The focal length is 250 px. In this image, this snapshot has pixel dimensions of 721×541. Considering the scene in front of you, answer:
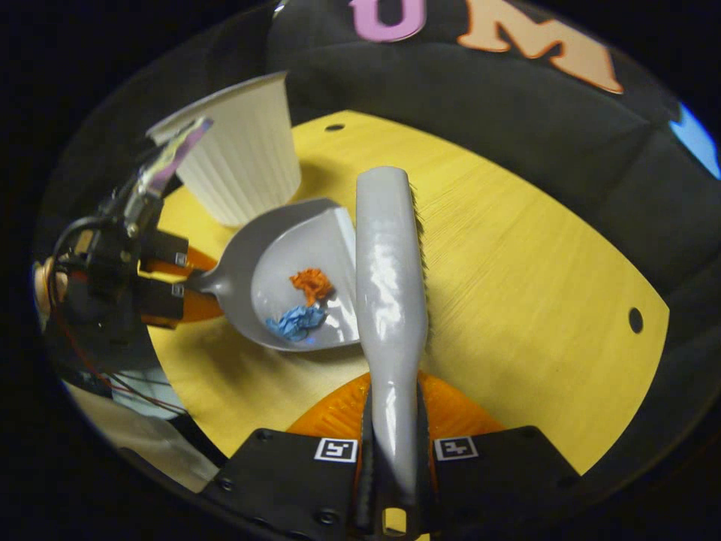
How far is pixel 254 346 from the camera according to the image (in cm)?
27.5

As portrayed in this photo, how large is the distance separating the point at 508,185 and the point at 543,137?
140mm

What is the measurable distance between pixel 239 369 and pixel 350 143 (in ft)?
1.624

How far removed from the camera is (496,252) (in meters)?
0.303

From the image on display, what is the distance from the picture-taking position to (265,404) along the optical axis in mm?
238

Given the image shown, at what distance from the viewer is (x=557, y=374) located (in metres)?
0.221

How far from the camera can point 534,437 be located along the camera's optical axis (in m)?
0.051

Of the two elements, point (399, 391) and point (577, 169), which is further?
point (577, 169)

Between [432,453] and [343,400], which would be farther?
[343,400]

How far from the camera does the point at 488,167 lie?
40.1 cm

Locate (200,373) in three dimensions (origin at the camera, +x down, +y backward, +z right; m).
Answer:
(0.153, -0.262, -0.232)

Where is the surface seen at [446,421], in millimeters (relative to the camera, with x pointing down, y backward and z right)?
(71, -80, 34)

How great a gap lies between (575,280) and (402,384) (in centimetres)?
36.0

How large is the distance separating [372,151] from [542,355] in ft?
1.585

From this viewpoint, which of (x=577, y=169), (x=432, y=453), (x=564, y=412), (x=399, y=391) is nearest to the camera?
(x=432, y=453)

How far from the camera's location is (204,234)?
0.382m

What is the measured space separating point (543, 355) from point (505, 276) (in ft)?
0.432

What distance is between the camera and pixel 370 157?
42.4 cm

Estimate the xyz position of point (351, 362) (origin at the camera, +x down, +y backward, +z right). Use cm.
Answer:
(11.4, -25.6, -1.2)

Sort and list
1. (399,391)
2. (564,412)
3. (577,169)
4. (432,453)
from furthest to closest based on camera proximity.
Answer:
1. (577,169)
2. (564,412)
3. (399,391)
4. (432,453)

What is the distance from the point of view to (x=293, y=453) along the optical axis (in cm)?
6.0

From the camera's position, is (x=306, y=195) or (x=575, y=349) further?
(x=306, y=195)

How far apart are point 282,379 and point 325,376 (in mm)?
55
